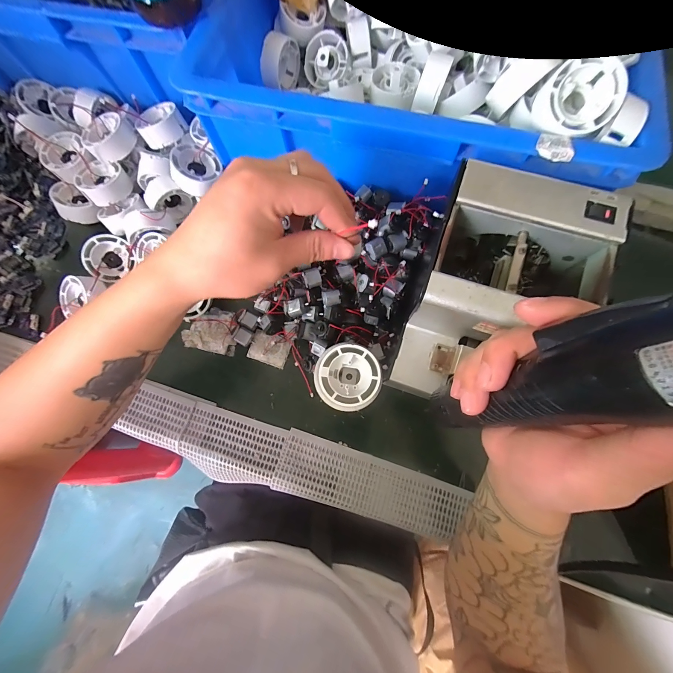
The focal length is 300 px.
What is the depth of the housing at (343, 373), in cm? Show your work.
Endpoints: (347, 343), (347, 412)
True size ≈ 6.5 cm
Size in the image = 412 − 343 = 69 px
Distance = focal length × true size ÷ size in the image = 300 × 6.5 ÷ 69 = 28.3 cm
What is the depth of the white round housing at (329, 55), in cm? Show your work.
Endpoints: (325, 29), (325, 89)
True size ≈ 7.4 cm
Size in the image = 89 − 29 = 60 px
Distance = focal length × true size ÷ size in the image = 300 × 7.4 ÷ 60 = 37.0 cm
